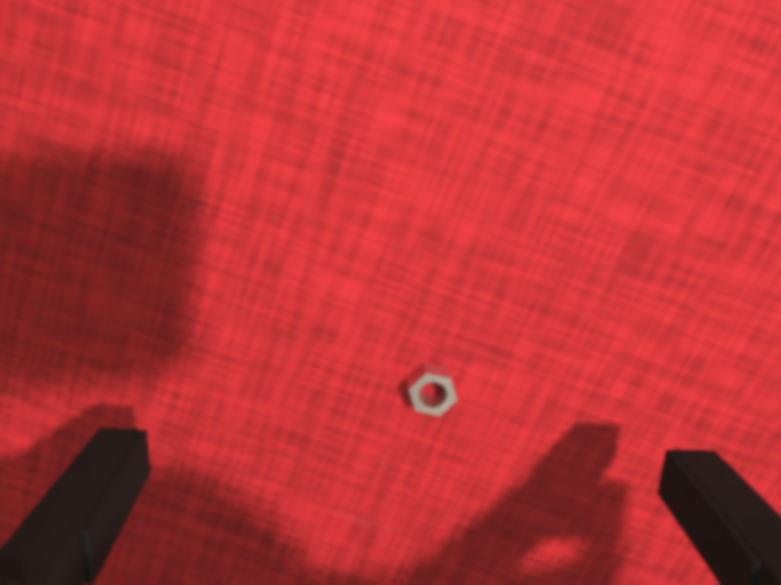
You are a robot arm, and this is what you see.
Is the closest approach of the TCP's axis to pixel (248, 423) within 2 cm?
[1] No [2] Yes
1
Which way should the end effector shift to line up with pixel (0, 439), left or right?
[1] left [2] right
1
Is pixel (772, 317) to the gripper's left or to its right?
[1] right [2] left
1
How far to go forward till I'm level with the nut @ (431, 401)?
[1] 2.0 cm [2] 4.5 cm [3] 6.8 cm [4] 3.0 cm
1
